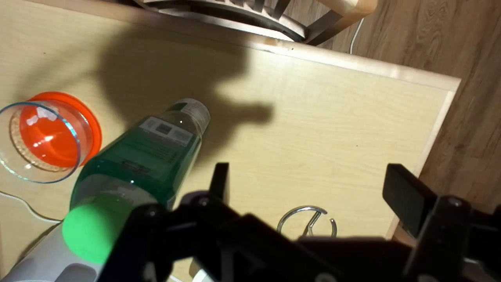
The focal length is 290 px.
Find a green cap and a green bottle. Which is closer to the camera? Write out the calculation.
Green cap: at (94, 220), depth ≈ 21.9 cm
Green bottle: at (131, 177), depth ≈ 25.5 cm
Depths: 21.9 < 25.5
Answer: green cap
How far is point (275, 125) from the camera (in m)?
0.576
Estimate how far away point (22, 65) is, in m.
0.530
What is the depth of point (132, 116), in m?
0.562
